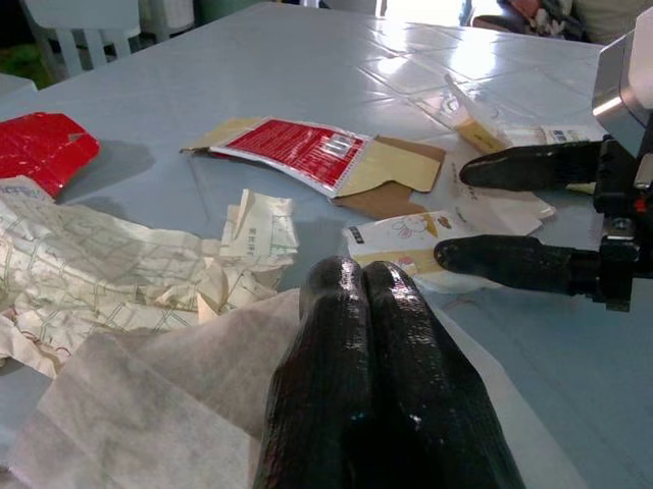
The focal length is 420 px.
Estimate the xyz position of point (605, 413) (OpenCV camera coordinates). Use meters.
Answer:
(0.108, 0.068, 0.163)

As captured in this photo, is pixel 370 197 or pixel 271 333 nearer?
pixel 271 333

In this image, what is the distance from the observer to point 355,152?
0.298 m

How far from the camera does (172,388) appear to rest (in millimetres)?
115

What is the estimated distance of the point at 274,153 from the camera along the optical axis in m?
0.278

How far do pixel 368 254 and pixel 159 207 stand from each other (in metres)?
0.129

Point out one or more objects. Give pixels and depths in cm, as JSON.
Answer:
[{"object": "white tissue sheet", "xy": [153, 409], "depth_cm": 11.0}]

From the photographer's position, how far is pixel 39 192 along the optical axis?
218mm

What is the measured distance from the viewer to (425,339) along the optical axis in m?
0.066

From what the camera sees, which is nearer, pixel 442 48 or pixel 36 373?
pixel 36 373

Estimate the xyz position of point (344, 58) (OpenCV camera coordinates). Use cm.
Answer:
(1.7, -23.1, 52.0)

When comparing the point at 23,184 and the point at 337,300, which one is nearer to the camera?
the point at 337,300

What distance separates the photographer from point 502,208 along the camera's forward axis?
27.0 centimetres

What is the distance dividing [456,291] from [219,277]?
11.6 cm

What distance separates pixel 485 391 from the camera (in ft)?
0.213

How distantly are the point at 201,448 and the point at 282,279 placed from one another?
0.116m

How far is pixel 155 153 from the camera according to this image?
11.76 inches

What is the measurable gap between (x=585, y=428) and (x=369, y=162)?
0.197m
